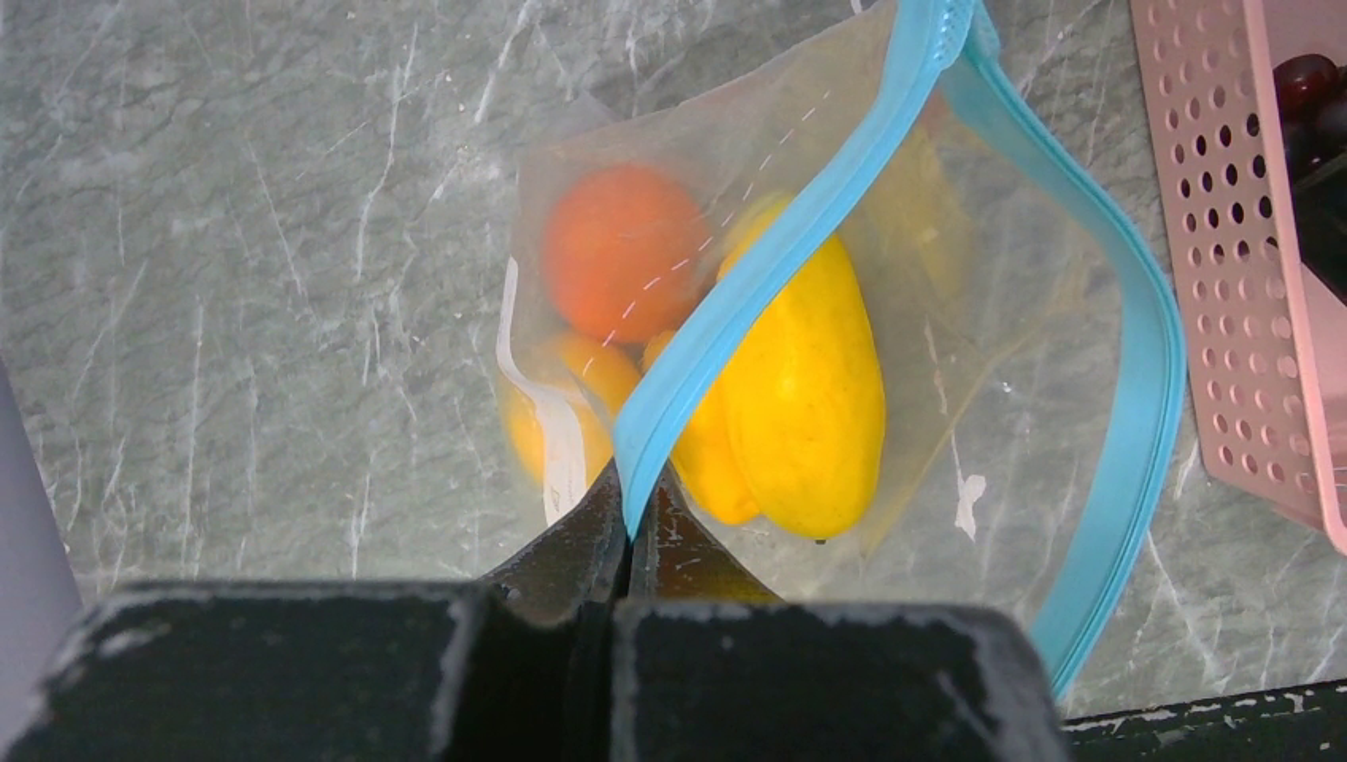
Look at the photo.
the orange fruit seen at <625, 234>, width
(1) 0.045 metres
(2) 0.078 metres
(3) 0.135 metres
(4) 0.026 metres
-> 2
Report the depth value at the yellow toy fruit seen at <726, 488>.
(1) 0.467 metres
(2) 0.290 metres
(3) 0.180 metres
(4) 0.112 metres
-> 2
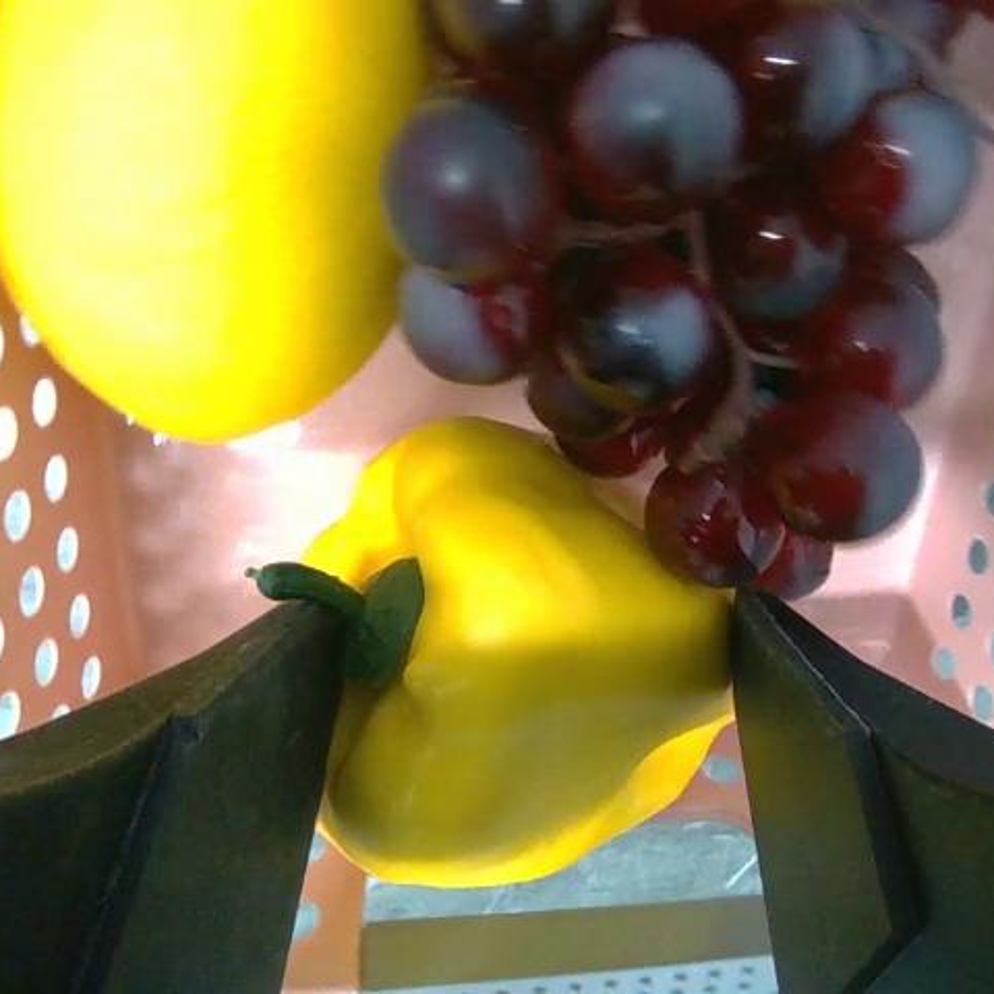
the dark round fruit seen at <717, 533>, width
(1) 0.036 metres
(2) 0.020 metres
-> 2
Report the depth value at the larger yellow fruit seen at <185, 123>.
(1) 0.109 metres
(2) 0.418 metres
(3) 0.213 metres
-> 1
